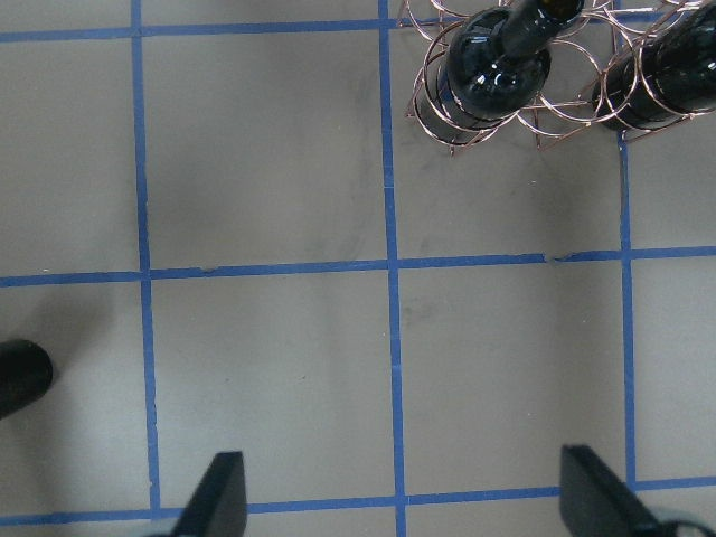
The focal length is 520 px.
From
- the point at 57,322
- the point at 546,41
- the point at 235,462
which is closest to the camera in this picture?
the point at 235,462

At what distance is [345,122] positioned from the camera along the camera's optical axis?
51.3 centimetres

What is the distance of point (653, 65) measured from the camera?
404 mm

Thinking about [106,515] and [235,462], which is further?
[106,515]

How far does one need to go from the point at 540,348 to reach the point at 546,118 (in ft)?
0.762

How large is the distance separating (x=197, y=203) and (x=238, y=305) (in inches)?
4.31

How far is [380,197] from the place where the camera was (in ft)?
1.691

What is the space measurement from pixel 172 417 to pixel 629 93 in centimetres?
50.6

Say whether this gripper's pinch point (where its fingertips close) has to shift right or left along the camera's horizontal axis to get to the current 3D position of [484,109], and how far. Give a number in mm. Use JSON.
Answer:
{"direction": "right", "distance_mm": 73}

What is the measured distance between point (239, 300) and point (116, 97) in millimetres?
231

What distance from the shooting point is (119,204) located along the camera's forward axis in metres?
0.507

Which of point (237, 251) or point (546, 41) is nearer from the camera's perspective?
point (546, 41)

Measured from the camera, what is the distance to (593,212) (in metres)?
0.523

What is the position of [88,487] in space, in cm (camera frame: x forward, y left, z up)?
(51.3, 27.5, -22.2)

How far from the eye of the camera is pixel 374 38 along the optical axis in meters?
0.512

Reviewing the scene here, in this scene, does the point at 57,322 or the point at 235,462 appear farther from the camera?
the point at 57,322

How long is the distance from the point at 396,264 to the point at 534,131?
0.182m

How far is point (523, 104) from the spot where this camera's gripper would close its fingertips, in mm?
278

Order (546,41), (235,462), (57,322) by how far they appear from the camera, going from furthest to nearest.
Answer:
(57,322) → (546,41) → (235,462)

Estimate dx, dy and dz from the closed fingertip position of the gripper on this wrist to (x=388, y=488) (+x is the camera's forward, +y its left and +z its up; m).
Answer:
(0.363, -0.013, -0.166)

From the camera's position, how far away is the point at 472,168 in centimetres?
51.8

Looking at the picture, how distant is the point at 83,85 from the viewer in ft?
1.650

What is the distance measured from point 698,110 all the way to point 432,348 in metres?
0.306

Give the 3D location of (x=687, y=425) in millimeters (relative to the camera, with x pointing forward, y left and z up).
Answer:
(532, -334, -166)

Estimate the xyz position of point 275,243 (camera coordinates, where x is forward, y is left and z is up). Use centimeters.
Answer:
(51.3, 8.8, 2.2)

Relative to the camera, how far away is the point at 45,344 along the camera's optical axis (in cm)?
50.8

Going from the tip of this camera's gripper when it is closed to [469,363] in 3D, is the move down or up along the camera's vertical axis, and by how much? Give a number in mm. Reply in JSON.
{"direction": "down", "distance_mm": 39}
